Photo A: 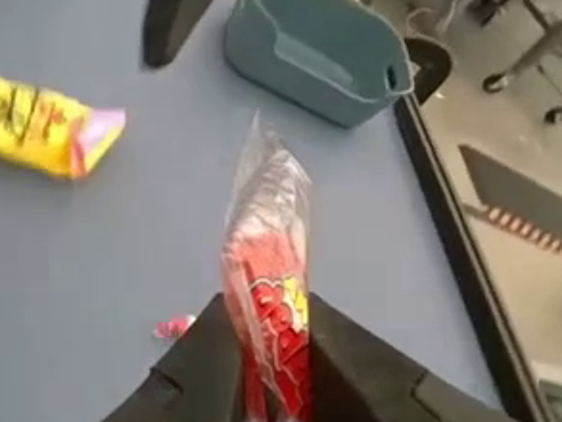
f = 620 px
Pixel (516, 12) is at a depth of 451.8 centimetres.
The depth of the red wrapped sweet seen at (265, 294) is 10.3 centimetres.
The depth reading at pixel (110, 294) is 29.2 centimetres.
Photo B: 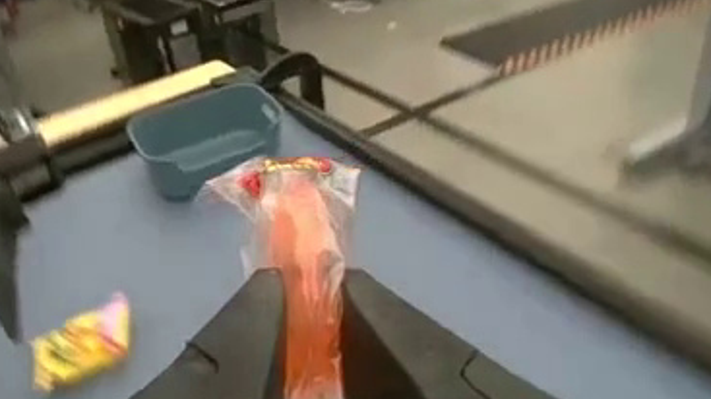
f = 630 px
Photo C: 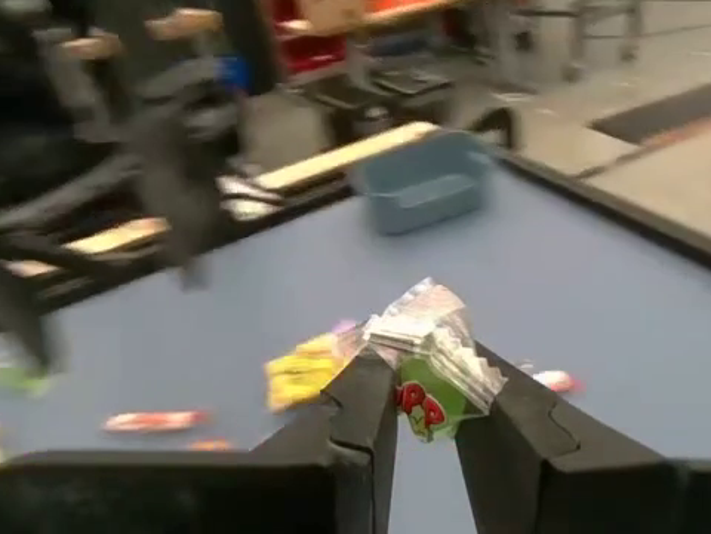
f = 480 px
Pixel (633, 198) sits 201.2 centimetres from the camera.
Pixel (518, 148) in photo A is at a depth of 343.0 centimetres.
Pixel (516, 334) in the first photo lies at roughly 45.8 centimetres from the camera.
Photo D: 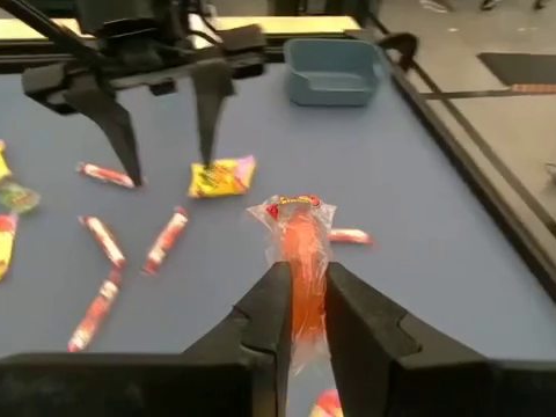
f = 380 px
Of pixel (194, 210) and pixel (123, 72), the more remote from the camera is pixel (194, 210).
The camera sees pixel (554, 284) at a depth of 40.4 centimetres.
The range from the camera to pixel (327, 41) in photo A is 56.6 centimetres.
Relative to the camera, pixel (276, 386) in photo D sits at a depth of 5.9 centimetres.
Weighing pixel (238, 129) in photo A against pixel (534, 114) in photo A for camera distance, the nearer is pixel (238, 129) in photo A.
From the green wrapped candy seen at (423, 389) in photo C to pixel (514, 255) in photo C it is 39.7 centimetres.
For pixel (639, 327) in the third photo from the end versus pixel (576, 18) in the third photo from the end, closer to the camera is pixel (639, 327) in the third photo from the end.
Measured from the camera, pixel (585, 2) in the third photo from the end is 338.2 centimetres away.
